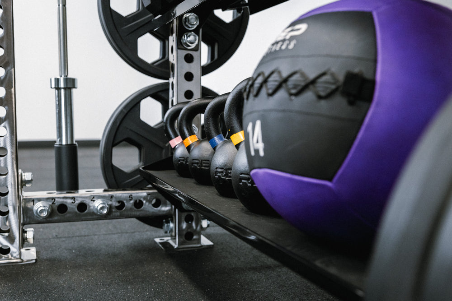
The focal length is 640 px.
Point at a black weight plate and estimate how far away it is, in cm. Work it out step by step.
Location: (136, 137)
Edge pixels: (109, 187), (167, 82)
Size in the image = sqrt((167 - 109)**2 + (187 - 82)**2) = 120 px
True size ~ 41.6 cm
Depth = focal length * true size / size in the image = 640 * 41.6 / 120 = 221.9 cm
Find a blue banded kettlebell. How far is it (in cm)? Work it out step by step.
Location: (220, 148)
Edge pixels: (215, 97), (225, 196)
Size in the image = sqrt((225 - 215)**2 + (196 - 97)**2) = 100 px
True size ~ 21.6 cm
Depth = focal length * true size / size in the image = 640 * 21.6 / 100 = 138.2 cm
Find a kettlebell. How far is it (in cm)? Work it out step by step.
Location: (241, 159)
Edge pixels: (233, 89), (254, 212)
Size in the image = sqrt((254 - 233)**2 + (212 - 89)**2) = 125 px
True size ~ 24.1 cm
Depth = focal length * true size / size in the image = 640 * 24.1 / 125 = 123.4 cm
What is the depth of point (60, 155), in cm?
208.2
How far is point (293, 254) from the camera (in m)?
0.959
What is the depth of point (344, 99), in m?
0.911
